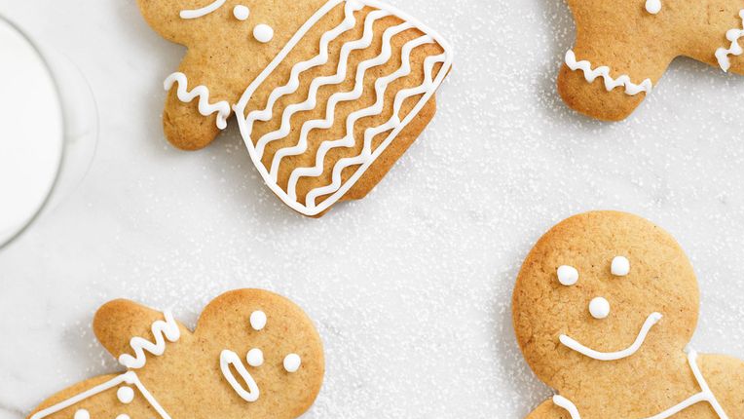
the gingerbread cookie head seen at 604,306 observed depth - 51.0 cm
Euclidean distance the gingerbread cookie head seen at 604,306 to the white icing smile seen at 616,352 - 1.5 cm
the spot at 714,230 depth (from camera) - 52.6 cm
